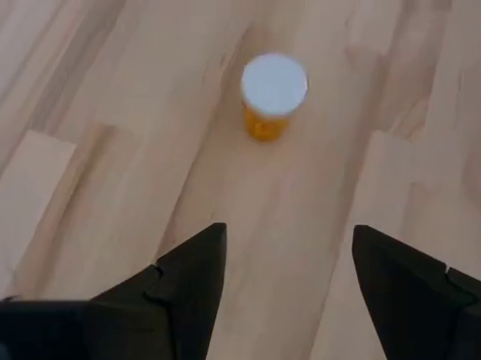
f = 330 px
[request] How big is the gap between the gripper tips and the bottle, in cm?
[reply] 14 cm
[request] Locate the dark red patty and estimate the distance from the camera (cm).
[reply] This photo doesn't show any dark red patty.
